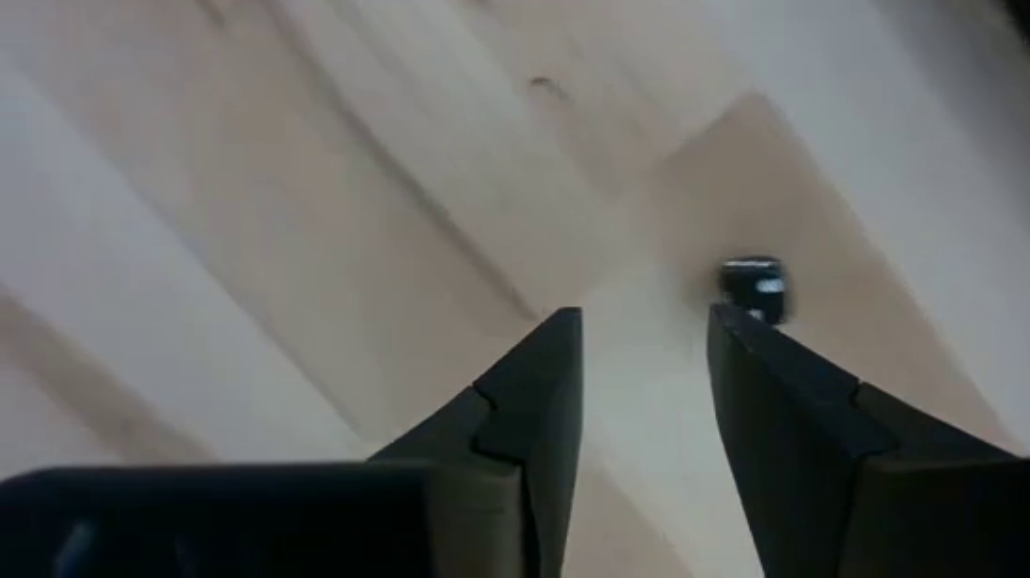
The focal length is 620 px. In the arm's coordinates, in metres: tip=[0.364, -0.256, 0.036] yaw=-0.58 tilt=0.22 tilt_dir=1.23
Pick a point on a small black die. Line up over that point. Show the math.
Small black die: at (750, 275)
Where the gripper would land: (651, 285)
Error right in the image ≈ 0.022 m
Error up in the image ≈ 0.005 m
Image right, in the arm's axes = (cos(yaw), sin(yaw)) = (cos(-0.58), sin(-0.58)) = (0.836, -0.548)
Image up, in the arm's axes = (-sin(yaw), cos(yaw)) = (0.548, 0.836)
Move = error right · image right + error up · image up = 0.022 · (0.836, -0.548) + 0.005 · (0.548, 0.836) = (0.021, -0.008) m
Goal = tip + move = (0.364, -0.256) + (0.021, -0.008) = (0.385, -0.264) m
Length of the move = √(0.021² + (-0.008)²) = 0.022 m
Lined up to begin with (within 0.02 m)? 0.022 ≥ 0.02, so no
